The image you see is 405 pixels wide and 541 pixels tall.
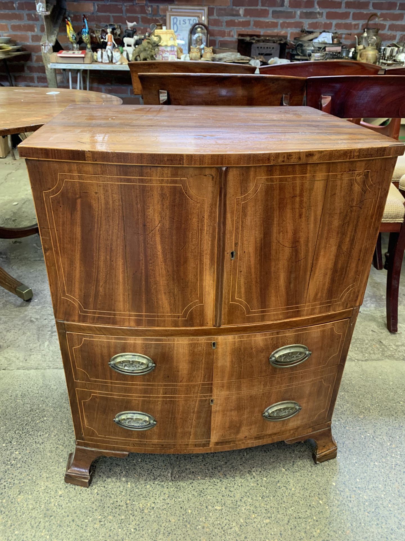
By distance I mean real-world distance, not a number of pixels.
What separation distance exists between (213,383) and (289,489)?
0.40m

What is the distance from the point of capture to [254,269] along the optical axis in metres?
0.88

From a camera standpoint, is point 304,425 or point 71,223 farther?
point 304,425

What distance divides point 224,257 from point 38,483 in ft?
2.70

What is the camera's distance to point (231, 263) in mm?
859

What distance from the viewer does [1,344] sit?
163 centimetres

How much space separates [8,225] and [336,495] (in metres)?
2.23

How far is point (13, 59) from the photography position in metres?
3.68

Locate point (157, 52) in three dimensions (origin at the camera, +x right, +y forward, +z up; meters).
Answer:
(-0.35, 3.22, 1.70)

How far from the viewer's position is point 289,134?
89 centimetres

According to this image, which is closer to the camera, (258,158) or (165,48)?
(258,158)

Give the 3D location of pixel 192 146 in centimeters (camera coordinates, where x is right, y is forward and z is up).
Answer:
(-2, 78, 23)

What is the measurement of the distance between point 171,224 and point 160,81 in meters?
0.76

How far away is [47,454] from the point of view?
1202 millimetres

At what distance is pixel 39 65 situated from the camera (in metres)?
3.71

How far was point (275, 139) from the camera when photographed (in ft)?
2.78

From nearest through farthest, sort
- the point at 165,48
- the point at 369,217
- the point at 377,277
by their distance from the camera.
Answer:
the point at 369,217 → the point at 377,277 → the point at 165,48

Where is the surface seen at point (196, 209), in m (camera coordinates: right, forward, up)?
(-0.01, 0.80, 0.12)

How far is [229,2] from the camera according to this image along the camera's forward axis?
11.5 ft

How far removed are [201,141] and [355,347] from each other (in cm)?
120

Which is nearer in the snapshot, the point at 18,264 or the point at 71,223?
the point at 71,223

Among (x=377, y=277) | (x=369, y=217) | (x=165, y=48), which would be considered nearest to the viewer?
(x=369, y=217)

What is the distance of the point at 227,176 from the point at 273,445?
2.89 ft
